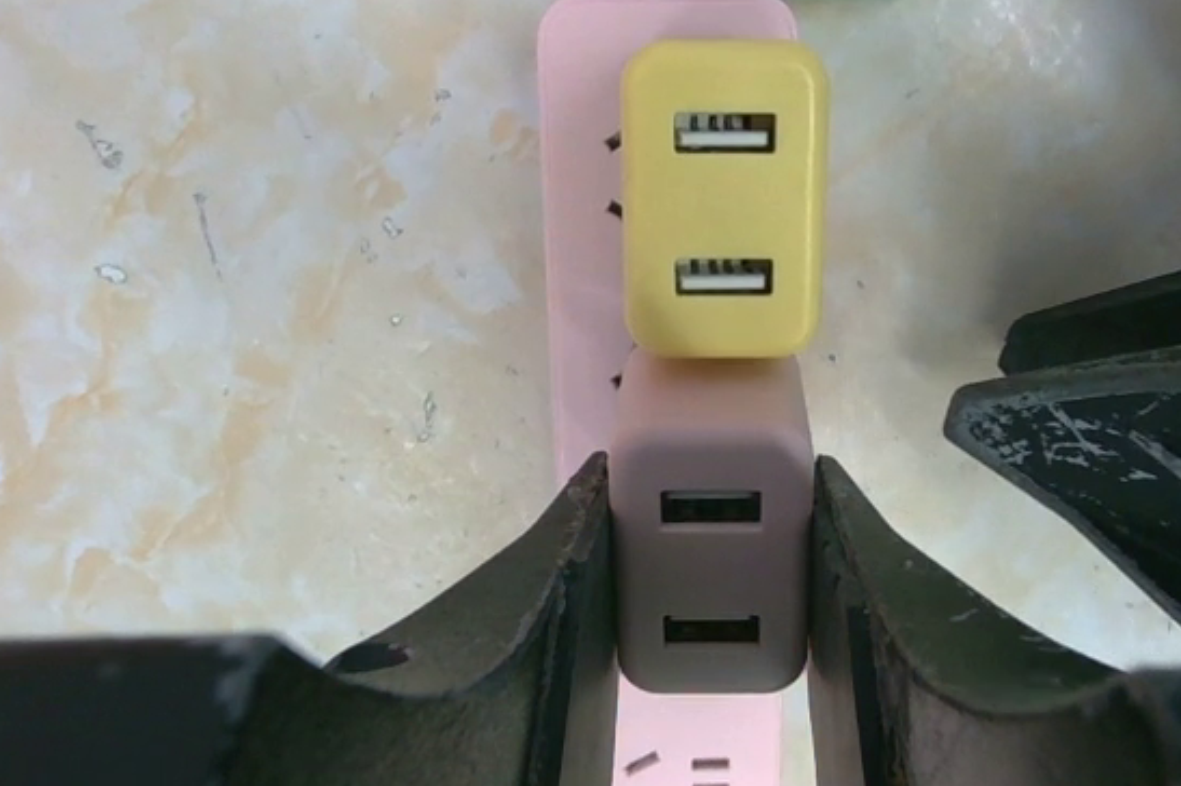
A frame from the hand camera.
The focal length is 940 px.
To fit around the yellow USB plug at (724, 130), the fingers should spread 2.5 cm.
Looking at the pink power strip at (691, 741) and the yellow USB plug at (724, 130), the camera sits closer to the yellow USB plug.
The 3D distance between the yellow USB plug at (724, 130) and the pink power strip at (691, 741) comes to 13.1 cm.
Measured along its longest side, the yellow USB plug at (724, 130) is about 3.9 cm.
